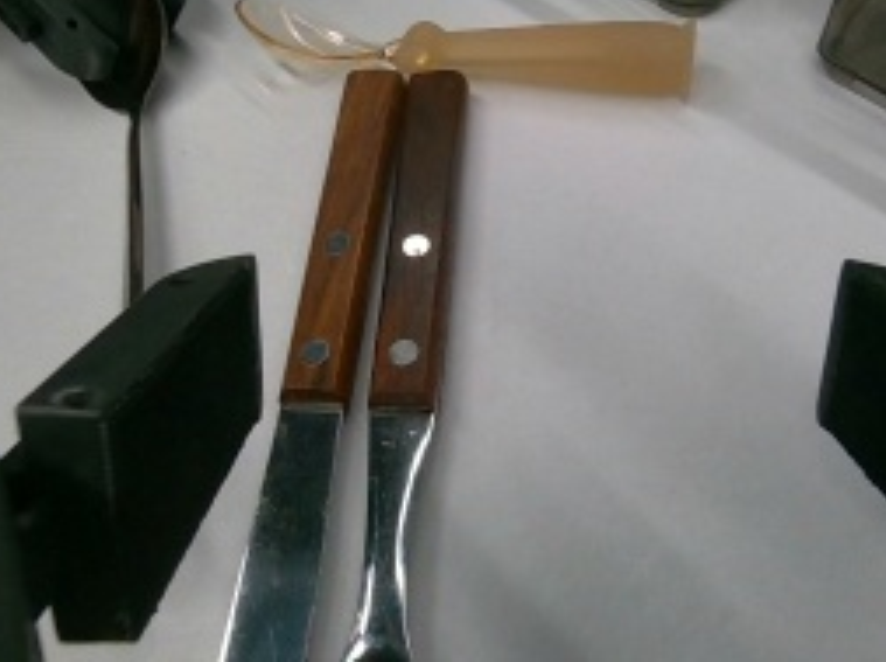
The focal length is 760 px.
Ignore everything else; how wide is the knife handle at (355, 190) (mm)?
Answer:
14
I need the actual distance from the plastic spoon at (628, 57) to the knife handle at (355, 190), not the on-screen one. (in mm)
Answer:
78
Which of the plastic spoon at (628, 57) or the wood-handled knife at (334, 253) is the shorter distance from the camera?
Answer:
wood-handled knife
